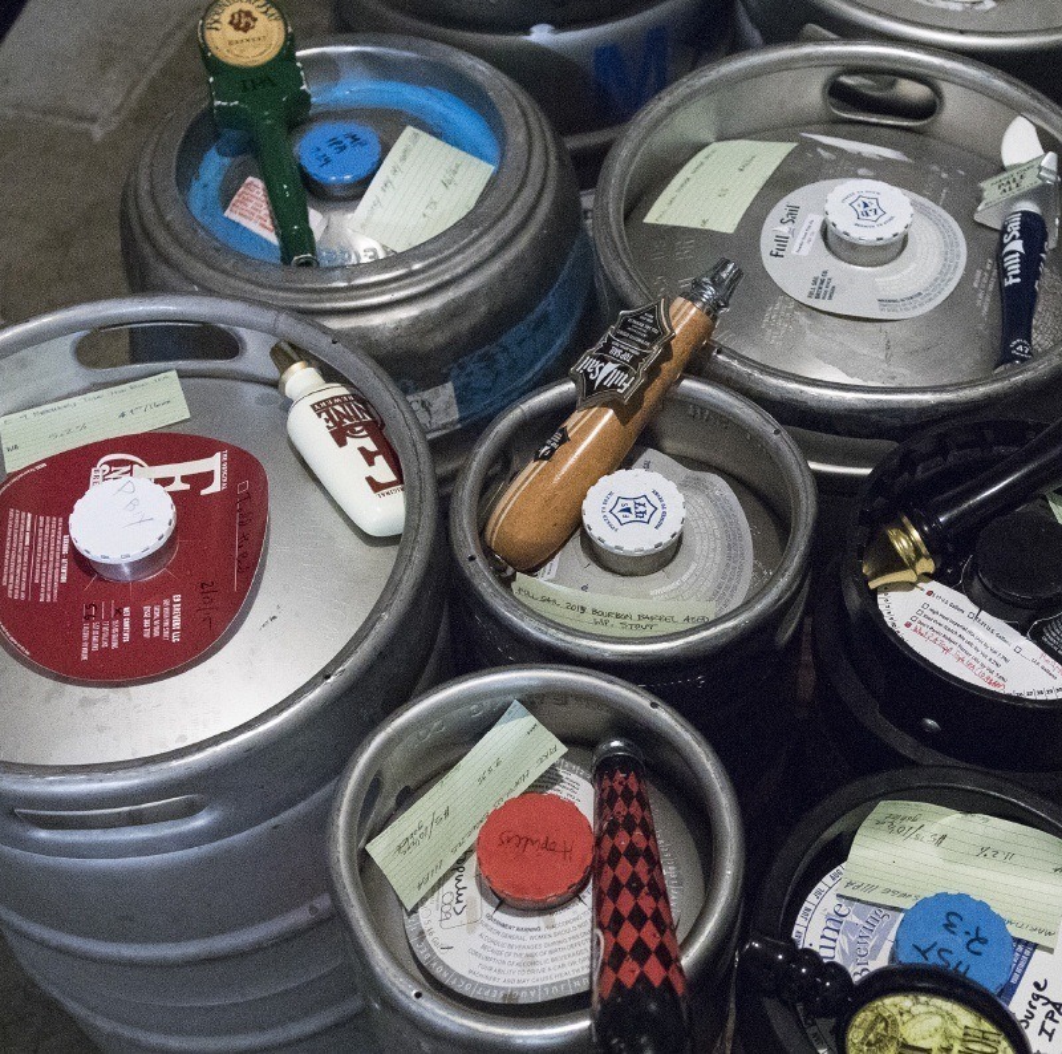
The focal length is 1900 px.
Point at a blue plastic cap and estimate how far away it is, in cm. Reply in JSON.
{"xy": [956, 939], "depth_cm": 110.4}
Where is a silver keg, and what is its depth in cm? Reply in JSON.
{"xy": [421, 291], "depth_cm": 131.0}
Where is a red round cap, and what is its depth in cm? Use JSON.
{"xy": [535, 851], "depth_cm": 106.5}
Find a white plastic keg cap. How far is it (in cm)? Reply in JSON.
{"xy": [633, 521], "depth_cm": 120.2}
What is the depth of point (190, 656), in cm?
112.7
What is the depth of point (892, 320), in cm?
131.5
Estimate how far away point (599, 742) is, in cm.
113.8
